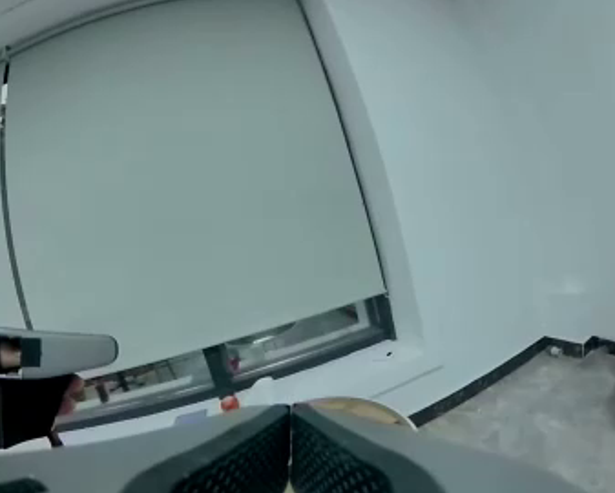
[request] Depth to the spot at 119,68, please.
[reply] Roughly 3.7 ft from the viewpoint.
[request] Depth to the spot at 360,170, please.
[reply] Roughly 4.4 ft from the viewpoint.
[request] Depth to the spot at 395,95, please.
[reply] Roughly 4.0 ft from the viewpoint.
[request] Depth to the spot at 533,336, please.
[reply] Roughly 4.5 ft from the viewpoint.
[request] Depth to the spot at 531,278, please.
[reply] Roughly 4.6 ft from the viewpoint.
[request] Depth to the spot at 188,123, please.
[reply] Roughly 3.9 ft from the viewpoint.
[request] Tell me the distance between the spot at 489,256 and the spot at 360,170.
[reply] About 2.6 ft apart.
